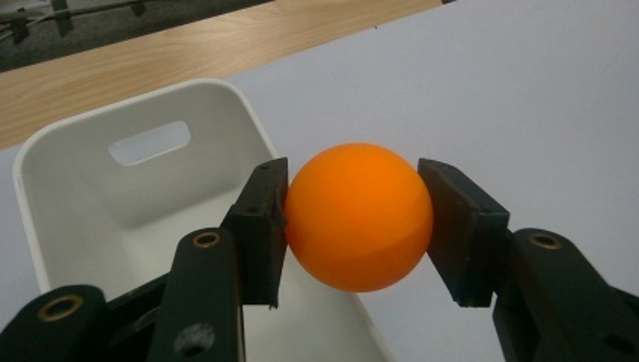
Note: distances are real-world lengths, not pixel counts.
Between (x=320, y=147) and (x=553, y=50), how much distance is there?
0.955ft

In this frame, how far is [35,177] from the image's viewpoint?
0.445 feet

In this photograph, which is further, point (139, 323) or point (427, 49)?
point (427, 49)

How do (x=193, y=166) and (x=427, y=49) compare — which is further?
(x=427, y=49)

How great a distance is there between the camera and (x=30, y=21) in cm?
119.2

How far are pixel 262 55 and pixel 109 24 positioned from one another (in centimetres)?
126.4

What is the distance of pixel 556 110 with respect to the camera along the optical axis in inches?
12.36

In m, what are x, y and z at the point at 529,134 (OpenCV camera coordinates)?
(0.192, -0.042, 0.297)

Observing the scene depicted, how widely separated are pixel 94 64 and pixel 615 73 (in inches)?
20.85

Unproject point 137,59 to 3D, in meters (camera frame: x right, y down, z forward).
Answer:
(-0.177, -0.118, 0.316)

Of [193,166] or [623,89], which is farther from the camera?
[623,89]

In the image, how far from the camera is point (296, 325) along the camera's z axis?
21.0 centimetres

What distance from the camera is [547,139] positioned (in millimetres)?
297

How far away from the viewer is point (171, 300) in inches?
2.21

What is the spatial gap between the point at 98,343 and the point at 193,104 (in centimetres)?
13.5

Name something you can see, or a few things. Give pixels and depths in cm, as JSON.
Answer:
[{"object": "orange ball", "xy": [359, 217], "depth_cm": 8.3}]

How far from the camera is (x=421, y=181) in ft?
0.313

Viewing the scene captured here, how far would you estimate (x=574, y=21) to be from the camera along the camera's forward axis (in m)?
0.378
